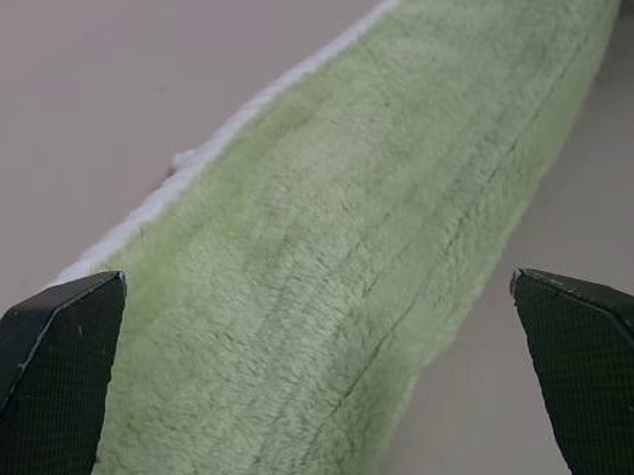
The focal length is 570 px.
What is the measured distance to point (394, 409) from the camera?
14.0cm

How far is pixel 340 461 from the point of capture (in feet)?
0.430

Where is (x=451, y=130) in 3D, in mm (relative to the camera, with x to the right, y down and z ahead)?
(51, -41, 220)

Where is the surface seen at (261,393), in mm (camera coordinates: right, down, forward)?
(-14, 38, 137)

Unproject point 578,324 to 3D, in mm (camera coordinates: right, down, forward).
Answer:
(38, 13, 86)

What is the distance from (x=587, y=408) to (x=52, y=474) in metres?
0.073

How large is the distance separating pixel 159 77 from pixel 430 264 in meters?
0.183

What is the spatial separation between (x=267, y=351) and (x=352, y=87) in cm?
13.9

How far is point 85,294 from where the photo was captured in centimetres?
8.3

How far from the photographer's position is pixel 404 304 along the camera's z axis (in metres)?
0.160

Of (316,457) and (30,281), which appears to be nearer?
(316,457)

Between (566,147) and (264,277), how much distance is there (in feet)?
0.433

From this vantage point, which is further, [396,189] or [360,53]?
[360,53]

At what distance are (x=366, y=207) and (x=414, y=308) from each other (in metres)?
0.041

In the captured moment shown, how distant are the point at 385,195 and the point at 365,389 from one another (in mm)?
74

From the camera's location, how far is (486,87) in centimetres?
23.7

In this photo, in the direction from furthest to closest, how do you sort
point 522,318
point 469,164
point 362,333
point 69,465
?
point 469,164
point 362,333
point 522,318
point 69,465

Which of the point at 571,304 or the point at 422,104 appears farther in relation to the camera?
the point at 422,104

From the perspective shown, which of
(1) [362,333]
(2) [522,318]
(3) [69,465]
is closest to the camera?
(3) [69,465]

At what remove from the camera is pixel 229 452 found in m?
0.128

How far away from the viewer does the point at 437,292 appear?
0.546ft

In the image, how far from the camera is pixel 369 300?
0.518ft

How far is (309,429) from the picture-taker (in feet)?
0.435
